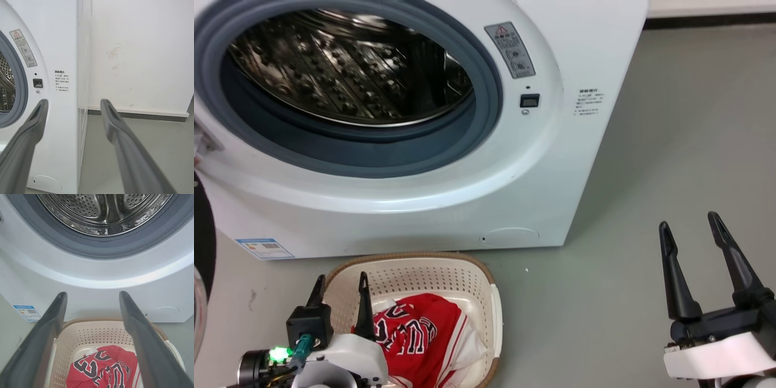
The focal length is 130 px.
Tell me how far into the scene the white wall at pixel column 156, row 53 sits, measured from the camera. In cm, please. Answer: 84.8 centimeters
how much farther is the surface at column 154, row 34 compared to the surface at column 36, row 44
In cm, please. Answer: 54.8 centimeters
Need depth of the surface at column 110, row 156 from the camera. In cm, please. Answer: 71.9 centimeters
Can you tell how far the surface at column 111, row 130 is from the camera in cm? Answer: 9.0 centimeters
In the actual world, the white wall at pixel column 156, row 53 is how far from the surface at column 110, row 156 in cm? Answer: 64.2 centimeters
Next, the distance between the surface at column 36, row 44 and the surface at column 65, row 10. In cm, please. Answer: 8.8 centimeters
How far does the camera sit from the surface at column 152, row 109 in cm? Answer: 101.1 centimeters
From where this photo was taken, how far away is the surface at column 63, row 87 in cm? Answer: 28.3 centimeters
